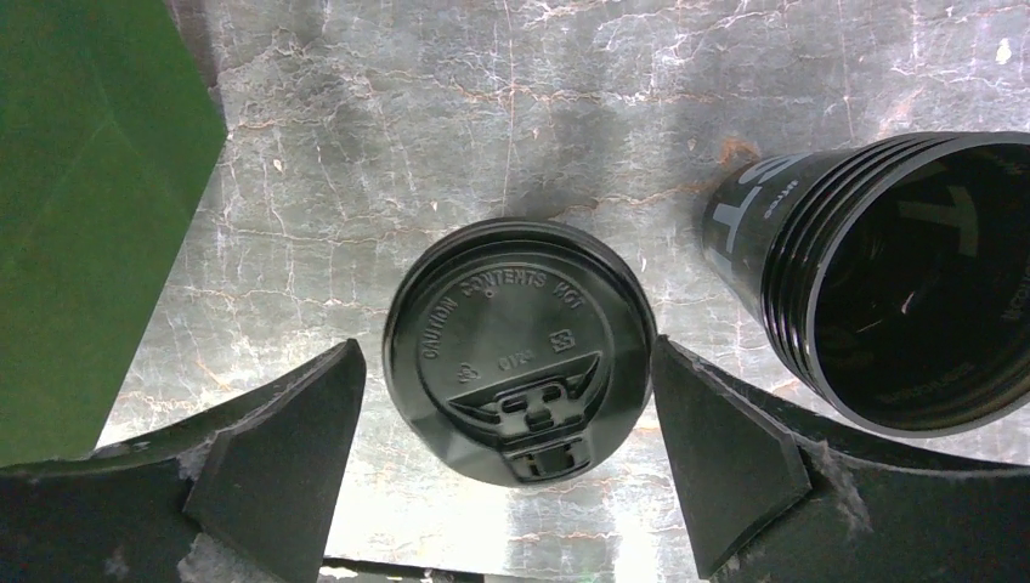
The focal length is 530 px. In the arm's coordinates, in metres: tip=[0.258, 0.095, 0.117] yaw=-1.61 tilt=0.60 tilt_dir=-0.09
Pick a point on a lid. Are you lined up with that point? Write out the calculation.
Lid: at (520, 321)
Going straight down, the gripper lands at: (506, 352)
Gap right in the image: about 0.004 m
Gap up in the image: about 0.009 m
Image right, in the arm's axes = (cos(yaw), sin(yaw)) = (cos(-1.61), sin(-1.61)) = (-0.039, -0.999)
Image up, in the arm's axes = (-sin(yaw), cos(yaw)) = (0.999, -0.039)
Move = gap right * image right + gap up * image up = 0.004 * (-0.039, -0.999) + 0.009 * (0.999, -0.039) = (0.009, -0.004) m
Target = tip + move = (0.258, 0.095) + (0.009, -0.004) = (0.267, 0.091) m
Length of the move = sqrt(0.009^2 + (-0.004)^2) = 0.010 m
Lined up (within 0.02 m)? 0.010 < 0.02, so yes
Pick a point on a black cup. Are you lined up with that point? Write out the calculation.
Black cup: at (867, 239)
Going straight down, the gripper lands at: (506, 352)
Gap right in the image: about 0.155 m
Gap up in the image: about 0.017 m
Image right, in the arm's axes = (cos(yaw), sin(yaw)) = (cos(-1.61), sin(-1.61)) = (-0.039, -0.999)
Image up, in the arm's axes = (-sin(yaw), cos(yaw)) = (0.999, -0.039)
Move = gap right * image right + gap up * image up = 0.155 * (-0.039, -0.999) + 0.017 * (0.999, -0.039) = (0.011, -0.156) m
Target = tip + move = (0.258, 0.095) + (0.011, -0.156) = (0.269, -0.061) m
Length of the move = sqrt(0.011^2 + (-0.156)^2) = 0.156 m
Lined up (within 0.02 m)? 0.156 >= 0.02, so no
